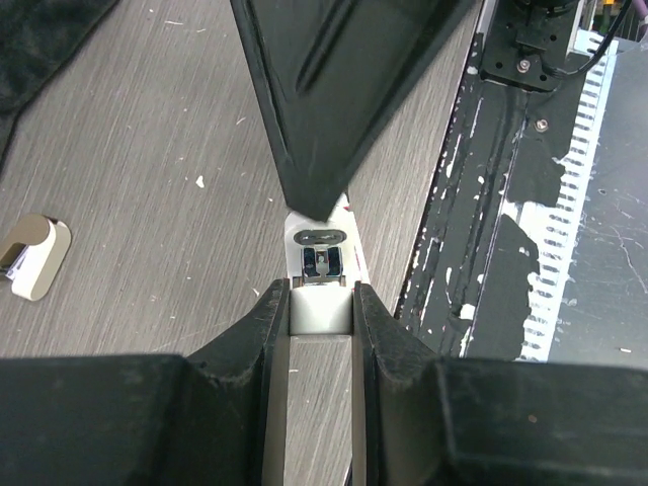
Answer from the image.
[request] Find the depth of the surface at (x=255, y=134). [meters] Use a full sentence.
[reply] The distance from the camera to the surface at (x=255, y=134) is 0.35m.
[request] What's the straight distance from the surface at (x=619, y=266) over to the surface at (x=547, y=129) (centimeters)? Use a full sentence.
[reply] A string stretched from the surface at (x=619, y=266) to the surface at (x=547, y=129) would measure 13cm.
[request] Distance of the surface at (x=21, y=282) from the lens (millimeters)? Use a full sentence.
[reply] The range from the camera to the surface at (x=21, y=282) is 306mm.
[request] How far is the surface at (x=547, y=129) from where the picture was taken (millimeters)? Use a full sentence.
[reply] Seen from the camera, the surface at (x=547, y=129) lies at a depth of 347mm.
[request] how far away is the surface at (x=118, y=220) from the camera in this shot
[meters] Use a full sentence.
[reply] The range from the camera to the surface at (x=118, y=220) is 0.34m.
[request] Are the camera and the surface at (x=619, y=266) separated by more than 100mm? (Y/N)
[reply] Y
